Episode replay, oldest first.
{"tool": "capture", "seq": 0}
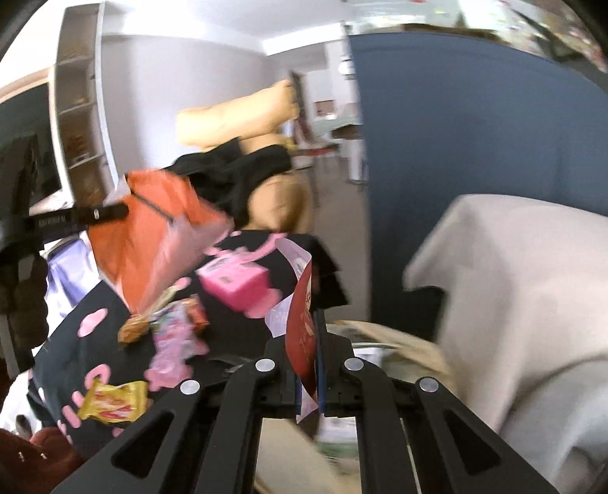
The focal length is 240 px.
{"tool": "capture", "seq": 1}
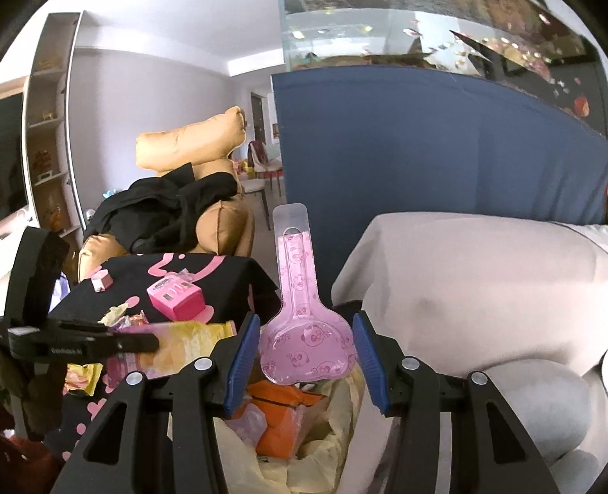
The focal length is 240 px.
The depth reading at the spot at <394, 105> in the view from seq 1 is 33.3 cm.
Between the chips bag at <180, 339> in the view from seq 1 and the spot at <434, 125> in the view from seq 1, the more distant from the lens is the spot at <434, 125> in the view from seq 1.
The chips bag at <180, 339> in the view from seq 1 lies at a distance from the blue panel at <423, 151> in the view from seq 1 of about 43.6 cm.
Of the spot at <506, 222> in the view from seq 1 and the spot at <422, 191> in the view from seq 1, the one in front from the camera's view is the spot at <506, 222> in the view from seq 1.
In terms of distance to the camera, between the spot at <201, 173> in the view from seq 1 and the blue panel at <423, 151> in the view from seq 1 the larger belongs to the spot at <201, 173> in the view from seq 1.
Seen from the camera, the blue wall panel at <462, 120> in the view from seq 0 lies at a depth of 27.1 cm.
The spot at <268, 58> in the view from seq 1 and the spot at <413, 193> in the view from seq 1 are 471.8 cm apart.
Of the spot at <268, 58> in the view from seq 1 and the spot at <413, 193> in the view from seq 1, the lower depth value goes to the spot at <413, 193> in the view from seq 1.
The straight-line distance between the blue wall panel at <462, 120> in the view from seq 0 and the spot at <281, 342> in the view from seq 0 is 38.5 cm.
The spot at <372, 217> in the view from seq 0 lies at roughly 41.6 cm from the camera.
